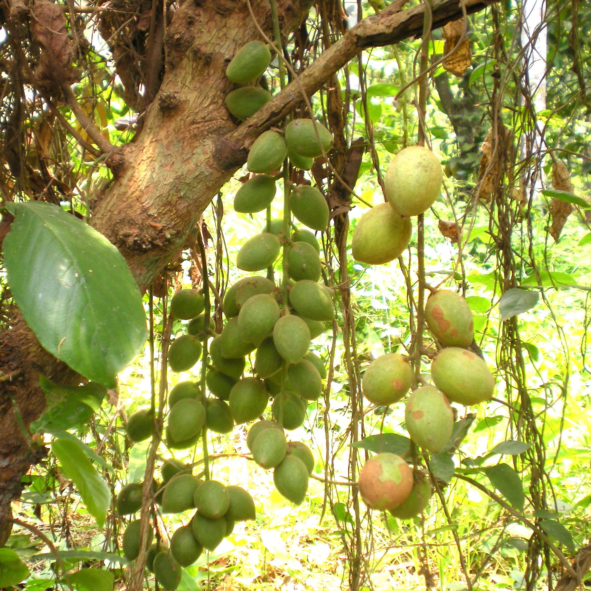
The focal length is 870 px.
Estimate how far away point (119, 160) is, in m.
0.580
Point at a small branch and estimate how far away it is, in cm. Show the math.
Pixel: (87, 122)
Opposite edges: (61, 87), (110, 153)
Span in pixels = √((110 − 61)² + (153 − 87)²) = 82 px
True span ≈ 5.7 cm
Depth = focal length × true span / span in pixels = 870 × 5.7 / 82 = 60.5 cm
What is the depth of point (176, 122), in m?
0.589
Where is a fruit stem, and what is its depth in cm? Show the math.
Pixel: (206, 341)
Opposite edges: (200, 231), (206, 479)
Span in pixels = √((206 − 200)² + (479 − 231)²) = 248 px
True span ≈ 18.5 cm
Depth = focal length × true span / span in pixels = 870 × 18.5 / 248 = 64.9 cm
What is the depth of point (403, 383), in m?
0.458
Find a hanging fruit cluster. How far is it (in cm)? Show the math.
Pixel: (444, 329)
Opposite edges: (414, 146), (417, 512)
Span in pixels = √((417 − 414)² + (512 − 146)²) = 366 px
True span ≈ 19.0 cm
Depth = focal length × true span / span in pixels = 870 × 19.0 / 366 = 45.2 cm
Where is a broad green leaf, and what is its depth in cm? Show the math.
Pixel: (74, 291)
Opposite edges: (19, 204), (122, 367)
Span in pixels = √((122 − 19)² + (367 − 204)²) = 193 px
True span ≈ 10.6 cm
Depth = focal length × true span / span in pixels = 870 × 10.6 / 193 = 47.8 cm
